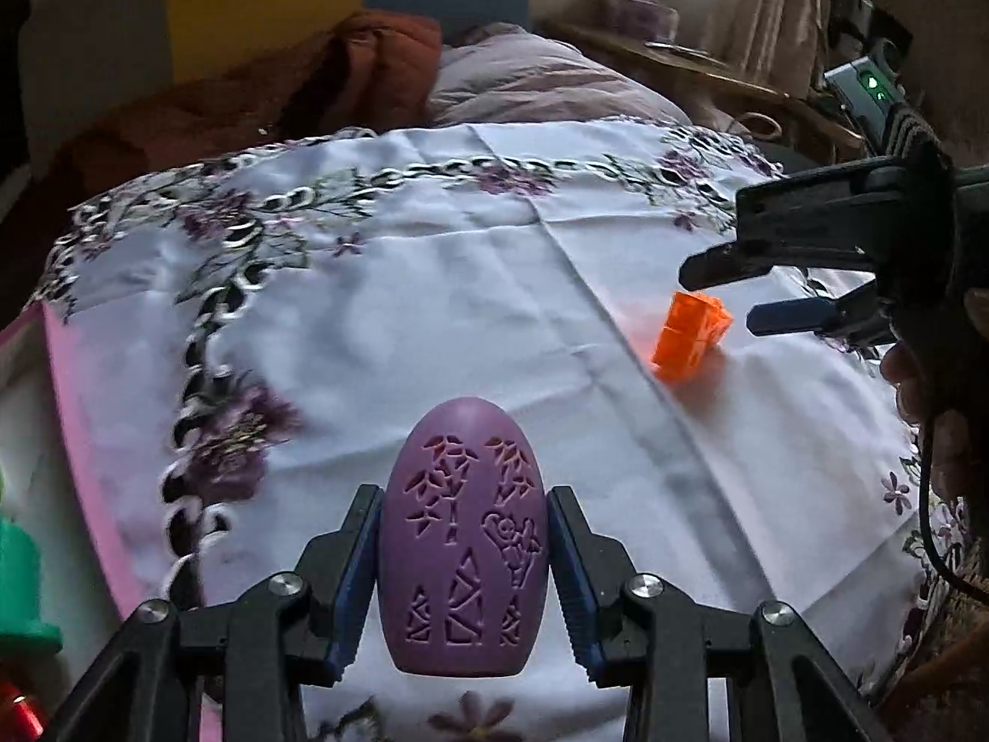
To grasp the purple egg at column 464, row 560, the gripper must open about 39 mm.
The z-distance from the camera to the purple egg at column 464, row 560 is 93 mm.
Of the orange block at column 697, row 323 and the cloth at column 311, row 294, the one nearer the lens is the orange block.
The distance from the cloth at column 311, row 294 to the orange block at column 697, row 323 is 202 mm.
